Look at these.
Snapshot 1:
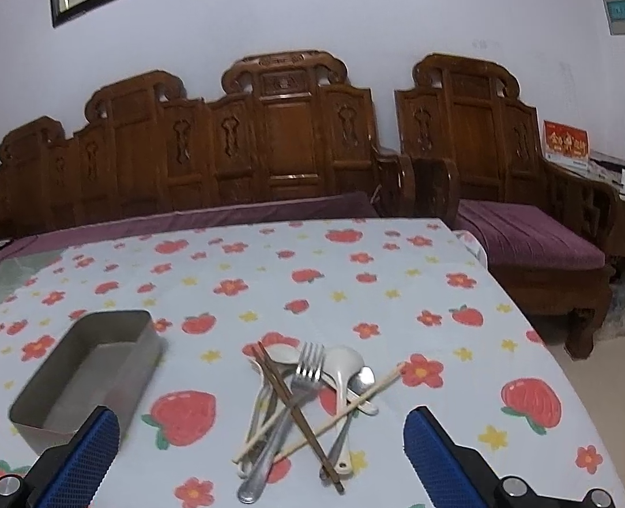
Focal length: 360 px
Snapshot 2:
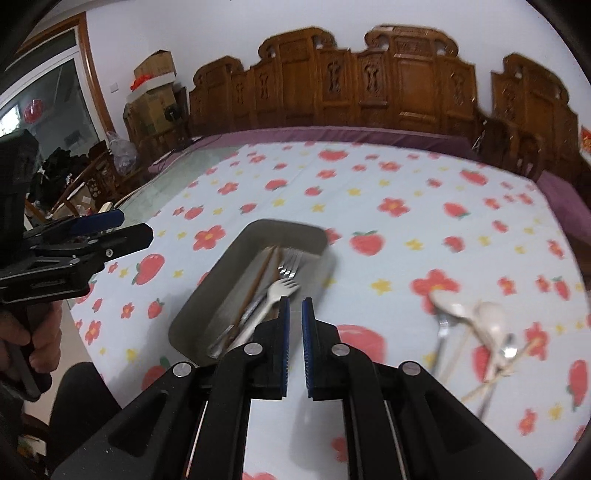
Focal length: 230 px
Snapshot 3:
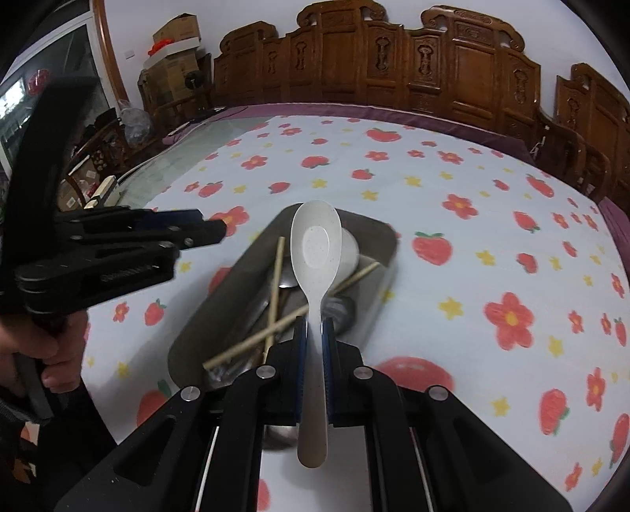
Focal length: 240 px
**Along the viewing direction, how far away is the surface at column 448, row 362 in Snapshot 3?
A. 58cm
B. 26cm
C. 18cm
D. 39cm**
C.

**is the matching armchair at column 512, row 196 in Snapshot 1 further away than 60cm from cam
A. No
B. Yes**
B.

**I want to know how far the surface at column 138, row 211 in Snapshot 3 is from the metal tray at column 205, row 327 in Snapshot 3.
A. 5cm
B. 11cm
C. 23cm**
B.

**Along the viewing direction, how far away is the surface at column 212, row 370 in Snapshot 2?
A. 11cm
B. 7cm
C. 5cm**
B.

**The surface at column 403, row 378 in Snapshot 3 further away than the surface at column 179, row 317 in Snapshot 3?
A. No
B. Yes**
A.

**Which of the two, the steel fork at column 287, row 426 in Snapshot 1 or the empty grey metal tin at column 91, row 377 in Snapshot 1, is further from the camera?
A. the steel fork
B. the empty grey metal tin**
B.

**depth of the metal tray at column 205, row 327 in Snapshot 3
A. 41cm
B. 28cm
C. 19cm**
C.

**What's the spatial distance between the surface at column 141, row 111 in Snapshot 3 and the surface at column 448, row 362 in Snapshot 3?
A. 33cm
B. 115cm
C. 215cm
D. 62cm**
C.

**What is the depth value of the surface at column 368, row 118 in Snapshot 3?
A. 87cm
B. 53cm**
A.

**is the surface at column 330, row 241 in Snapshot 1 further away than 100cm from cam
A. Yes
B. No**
B.

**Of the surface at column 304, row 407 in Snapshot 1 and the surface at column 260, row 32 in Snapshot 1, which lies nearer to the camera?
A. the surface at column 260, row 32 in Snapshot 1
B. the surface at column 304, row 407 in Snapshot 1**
B.

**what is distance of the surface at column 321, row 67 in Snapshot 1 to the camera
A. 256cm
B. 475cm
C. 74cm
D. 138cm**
D.

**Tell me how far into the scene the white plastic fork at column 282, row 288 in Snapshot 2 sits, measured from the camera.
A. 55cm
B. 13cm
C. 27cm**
C.

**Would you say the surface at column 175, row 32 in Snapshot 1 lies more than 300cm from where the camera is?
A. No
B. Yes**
A.

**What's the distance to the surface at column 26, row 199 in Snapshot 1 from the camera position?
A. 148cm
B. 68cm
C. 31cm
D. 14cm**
A.

